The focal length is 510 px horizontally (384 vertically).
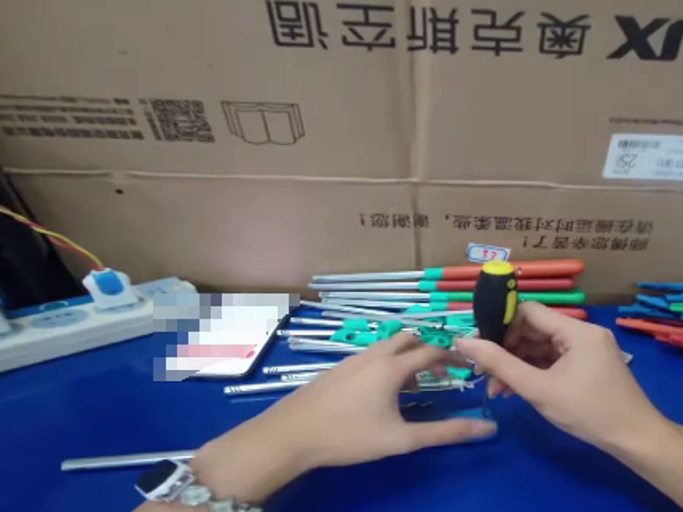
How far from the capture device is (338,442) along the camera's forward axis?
0.27 meters

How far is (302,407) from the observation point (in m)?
0.28

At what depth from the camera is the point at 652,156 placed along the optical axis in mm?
422

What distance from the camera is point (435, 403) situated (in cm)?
37.9

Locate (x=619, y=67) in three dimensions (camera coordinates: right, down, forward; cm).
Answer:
(21.6, -19.4, 39.6)

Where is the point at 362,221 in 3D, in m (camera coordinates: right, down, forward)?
(0.025, -0.041, 0.520)

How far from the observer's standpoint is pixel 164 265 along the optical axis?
58.9 cm

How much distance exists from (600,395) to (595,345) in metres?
0.04

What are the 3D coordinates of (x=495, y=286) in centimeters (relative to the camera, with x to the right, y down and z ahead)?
(8.3, 2.1, 26.9)

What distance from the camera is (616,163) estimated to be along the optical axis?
434 millimetres

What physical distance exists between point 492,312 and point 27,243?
0.50 metres

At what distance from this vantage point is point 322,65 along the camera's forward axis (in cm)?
45.1

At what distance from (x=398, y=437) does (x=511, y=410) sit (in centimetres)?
10.4

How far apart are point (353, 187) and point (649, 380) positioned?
35.9 centimetres

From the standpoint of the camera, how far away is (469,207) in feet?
1.61

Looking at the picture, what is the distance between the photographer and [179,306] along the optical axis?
524mm
